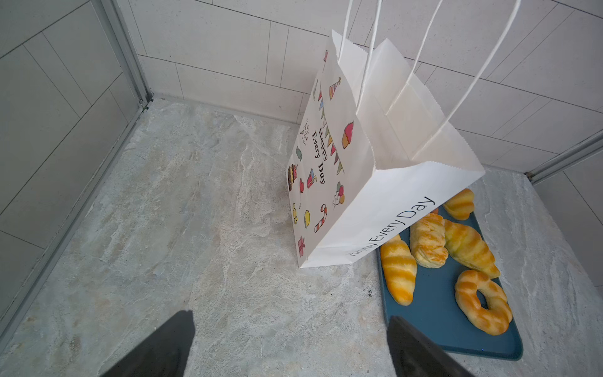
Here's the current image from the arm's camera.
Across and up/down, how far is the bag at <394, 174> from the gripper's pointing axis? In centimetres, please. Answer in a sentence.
To line the gripper up with the bag at <394, 174> in its own frame, it should move 8.9cm to the right and 2.5cm up.
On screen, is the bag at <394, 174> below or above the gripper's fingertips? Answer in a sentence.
In the image, the bag at <394, 174> is above the gripper's fingertips.
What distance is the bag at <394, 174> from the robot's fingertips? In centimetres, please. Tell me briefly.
Looks like 13.9cm.
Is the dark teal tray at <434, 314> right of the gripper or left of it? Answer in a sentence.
I'd say right.
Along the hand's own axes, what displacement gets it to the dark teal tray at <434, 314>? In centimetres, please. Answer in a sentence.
Move 27.2cm to the right, 27.1cm down and 19.9cm forward.
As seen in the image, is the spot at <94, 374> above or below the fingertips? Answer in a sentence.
In the image, the spot at <94, 374> is below the fingertips.
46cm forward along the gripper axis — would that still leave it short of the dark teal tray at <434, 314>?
no
